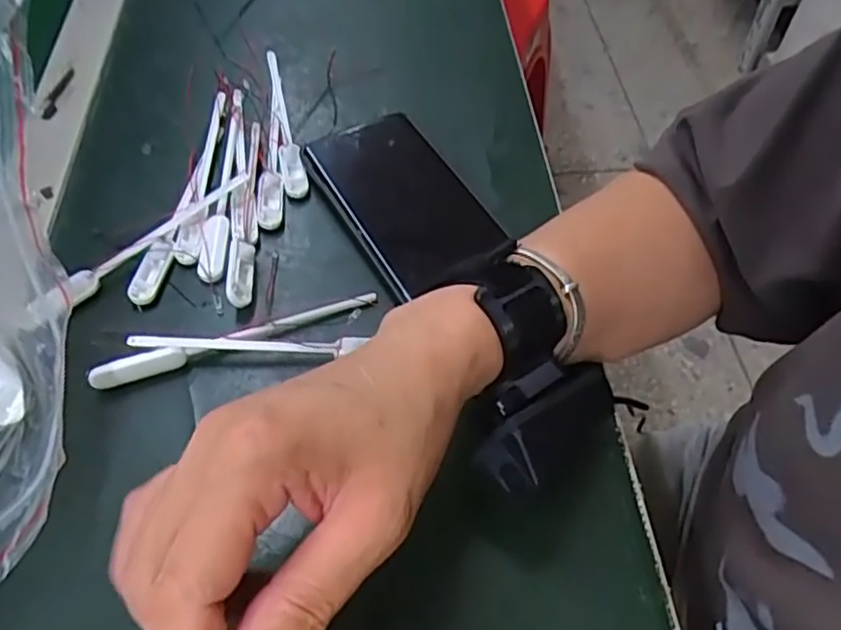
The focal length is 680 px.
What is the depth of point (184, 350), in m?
0.341
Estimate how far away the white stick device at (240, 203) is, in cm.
40.4
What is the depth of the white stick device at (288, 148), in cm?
44.8
